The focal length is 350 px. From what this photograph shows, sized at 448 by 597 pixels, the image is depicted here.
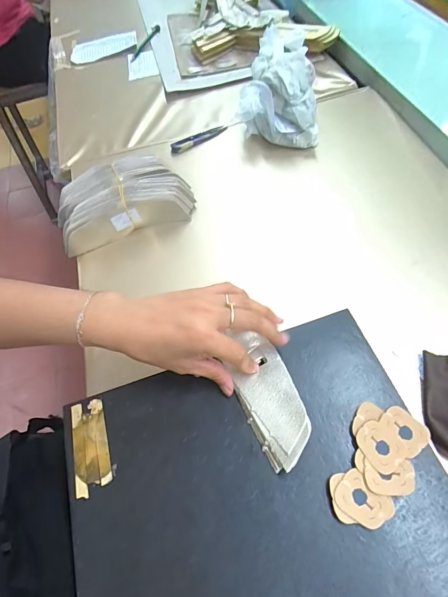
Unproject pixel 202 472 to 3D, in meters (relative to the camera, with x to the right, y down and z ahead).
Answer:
(-0.018, 0.149, 0.300)

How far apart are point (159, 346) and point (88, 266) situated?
0.237 meters

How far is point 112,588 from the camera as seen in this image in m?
0.265

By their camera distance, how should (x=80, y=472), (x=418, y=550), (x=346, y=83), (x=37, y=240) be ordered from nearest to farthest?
1. (x=418, y=550)
2. (x=80, y=472)
3. (x=346, y=83)
4. (x=37, y=240)

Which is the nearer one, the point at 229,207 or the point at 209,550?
the point at 209,550

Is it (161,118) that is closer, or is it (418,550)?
(418,550)

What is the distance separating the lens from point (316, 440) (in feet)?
1.003

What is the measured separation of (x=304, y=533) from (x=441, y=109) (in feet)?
3.454

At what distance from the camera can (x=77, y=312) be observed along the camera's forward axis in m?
0.299

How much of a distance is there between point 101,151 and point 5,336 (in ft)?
1.271

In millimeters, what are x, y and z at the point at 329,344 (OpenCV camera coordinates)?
(106, 46, 349)

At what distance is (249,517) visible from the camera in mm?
280

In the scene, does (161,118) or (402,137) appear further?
(161,118)

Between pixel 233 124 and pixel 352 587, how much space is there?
1.955 feet

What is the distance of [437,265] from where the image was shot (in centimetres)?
40.8

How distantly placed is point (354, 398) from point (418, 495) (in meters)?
0.085

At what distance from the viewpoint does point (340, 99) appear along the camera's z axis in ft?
1.939

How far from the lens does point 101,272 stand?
18.68 inches

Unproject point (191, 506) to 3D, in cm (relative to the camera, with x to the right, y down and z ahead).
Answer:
(-2.7, 17.1, 28.7)

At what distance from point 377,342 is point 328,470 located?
0.143 metres

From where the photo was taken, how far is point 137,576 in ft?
0.875

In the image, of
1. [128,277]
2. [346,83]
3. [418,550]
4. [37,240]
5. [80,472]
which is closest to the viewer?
[418,550]

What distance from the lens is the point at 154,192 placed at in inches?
17.82
